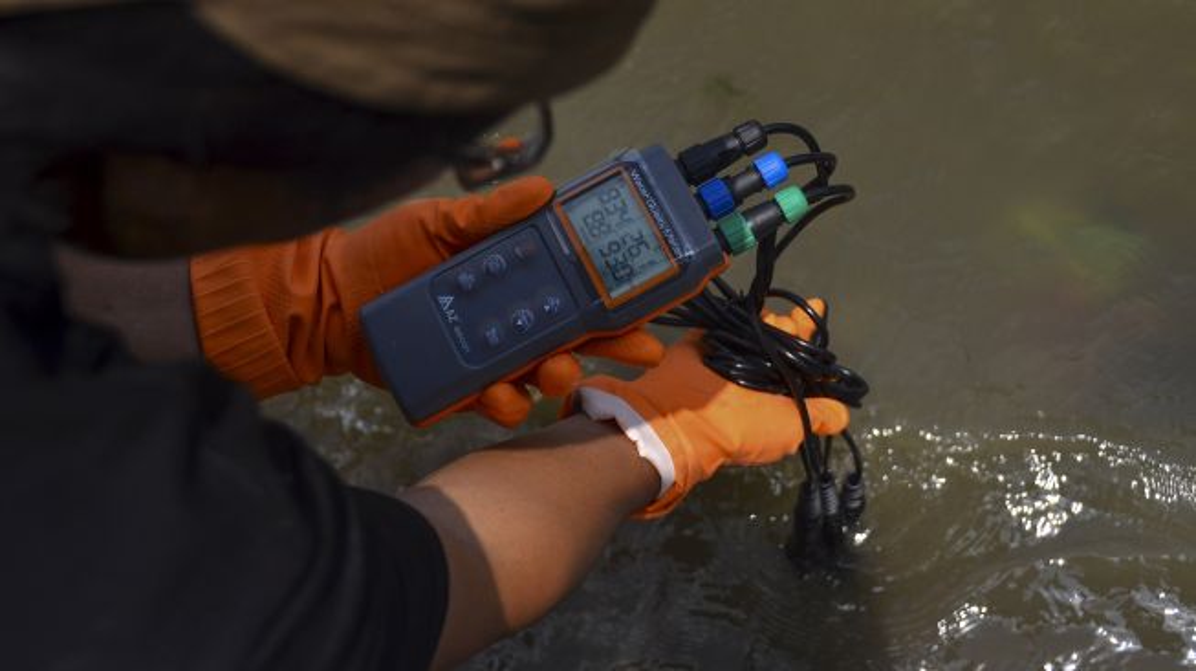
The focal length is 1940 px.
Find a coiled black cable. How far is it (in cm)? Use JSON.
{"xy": [784, 351], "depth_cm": 102.8}
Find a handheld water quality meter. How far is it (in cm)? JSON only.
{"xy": [544, 285], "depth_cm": 100.3}
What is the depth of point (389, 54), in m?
0.68
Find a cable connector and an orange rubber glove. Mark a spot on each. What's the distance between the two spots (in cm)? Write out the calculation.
Cable connector: at (720, 153), depth ≈ 100.8 cm
Orange rubber glove: at (352, 270), depth ≈ 107.0 cm
Offset across the image ≈ 20.8 cm
Depth offset = 107.0 - 100.8 = 6.2 cm
Total distance = √(offset across the image² + depth offset²) = √(20.8² + 6.2²) = 21.7 cm
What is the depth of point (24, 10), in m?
0.67
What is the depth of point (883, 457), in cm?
114.2
